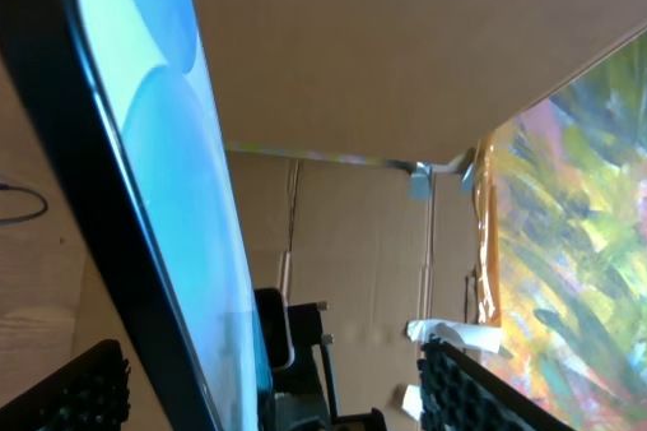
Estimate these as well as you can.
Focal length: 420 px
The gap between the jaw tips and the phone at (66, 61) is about 78 millimeters.
